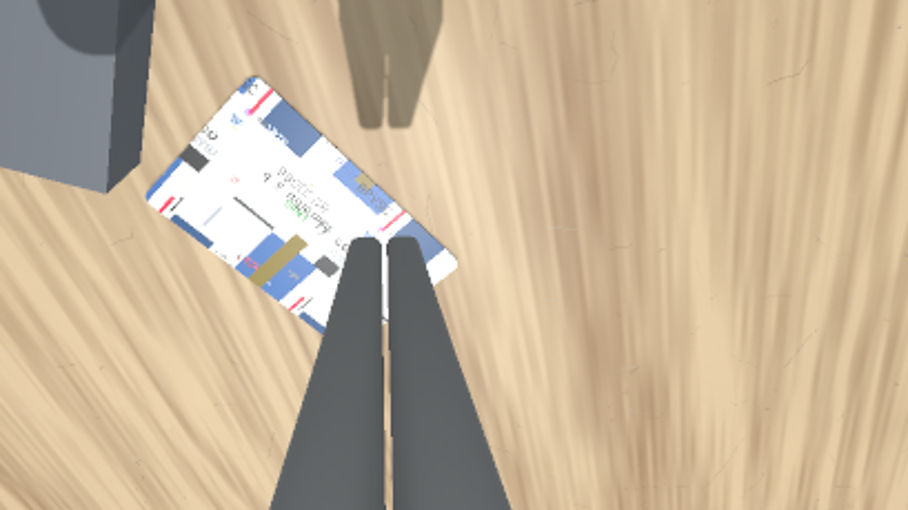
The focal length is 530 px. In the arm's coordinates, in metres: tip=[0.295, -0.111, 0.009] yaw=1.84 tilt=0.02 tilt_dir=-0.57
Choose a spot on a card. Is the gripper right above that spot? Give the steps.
Card: pixel (283, 202)
Going straight down, the gripper lands at: (385, 175)
Gap right in the picture ≈ -0.031 m
Gap up in the picture ≈ -0.008 m
Picture right, in the arm's axes = (cos(yaw), sin(yaw)) = (cos(1.84), sin(1.84)) = (-0.266, 0.964)
Picture up, in the arm's axes = (-sin(yaw), cos(yaw)) = (-0.964, -0.266)
Move = gap right × picture right + gap up × picture up = -0.031 × (-0.266, 0.964) + (-0.008) × (-0.964, -0.266) = (0.016, -0.028) m
New position = tip + move = (0.295, -0.111) + (0.016, -0.028) = (0.311, -0.139) m
Length of the move = √(0.016² + (-0.028)²) = 0.032 m
Lined up (within 0.02 m)? 0.032 ≥ 0.02, so no
